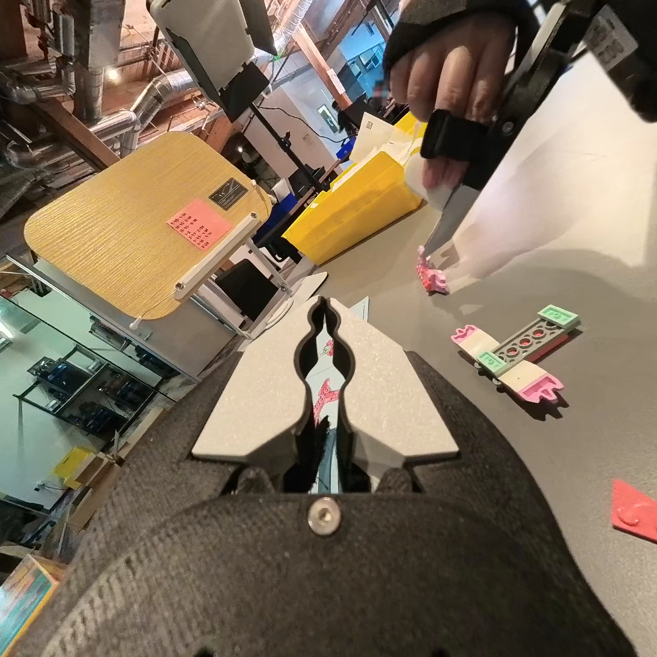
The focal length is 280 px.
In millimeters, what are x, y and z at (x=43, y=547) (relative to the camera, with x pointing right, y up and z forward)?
(-3620, -2777, 3498)

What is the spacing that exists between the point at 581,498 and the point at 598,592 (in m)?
0.03

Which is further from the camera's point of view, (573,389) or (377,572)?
(573,389)

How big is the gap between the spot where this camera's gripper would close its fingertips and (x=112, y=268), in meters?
0.43

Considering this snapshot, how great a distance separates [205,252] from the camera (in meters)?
0.48

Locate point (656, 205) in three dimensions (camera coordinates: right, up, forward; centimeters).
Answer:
(19.2, 7.2, 16.1)

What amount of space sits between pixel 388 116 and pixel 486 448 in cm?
474.2

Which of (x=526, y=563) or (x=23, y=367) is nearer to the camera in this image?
(x=526, y=563)

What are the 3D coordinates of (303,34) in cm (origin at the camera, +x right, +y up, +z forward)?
(-44.1, 522.6, 489.8)

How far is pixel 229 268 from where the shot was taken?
9.681 feet

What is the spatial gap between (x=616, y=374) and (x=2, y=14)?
3.58 m

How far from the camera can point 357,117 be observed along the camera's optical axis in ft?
6.92

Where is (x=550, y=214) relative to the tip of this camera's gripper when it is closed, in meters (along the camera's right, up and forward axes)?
(0.176, 0.076, 0.067)

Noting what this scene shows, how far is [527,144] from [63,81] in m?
3.42

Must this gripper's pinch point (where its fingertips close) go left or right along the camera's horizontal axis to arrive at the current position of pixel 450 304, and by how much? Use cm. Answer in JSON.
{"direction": "right", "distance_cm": 10.0}

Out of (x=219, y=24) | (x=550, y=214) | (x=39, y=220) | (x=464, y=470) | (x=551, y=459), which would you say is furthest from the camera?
(x=219, y=24)

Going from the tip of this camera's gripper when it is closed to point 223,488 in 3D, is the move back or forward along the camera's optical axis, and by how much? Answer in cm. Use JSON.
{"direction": "back", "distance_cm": 9.4}

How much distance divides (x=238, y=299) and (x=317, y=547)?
10.141ft

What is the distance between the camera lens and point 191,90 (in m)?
3.90

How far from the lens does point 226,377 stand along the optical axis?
85 millimetres

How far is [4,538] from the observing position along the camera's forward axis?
11.433ft

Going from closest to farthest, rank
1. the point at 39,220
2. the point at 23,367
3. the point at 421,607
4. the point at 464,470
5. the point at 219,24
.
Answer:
the point at 421,607, the point at 464,470, the point at 39,220, the point at 219,24, the point at 23,367

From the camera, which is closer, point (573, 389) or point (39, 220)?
point (573, 389)

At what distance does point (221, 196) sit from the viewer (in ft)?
1.70

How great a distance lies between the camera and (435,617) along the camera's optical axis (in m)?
0.04

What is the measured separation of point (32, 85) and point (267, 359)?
11.427 feet

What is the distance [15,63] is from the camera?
2.06m
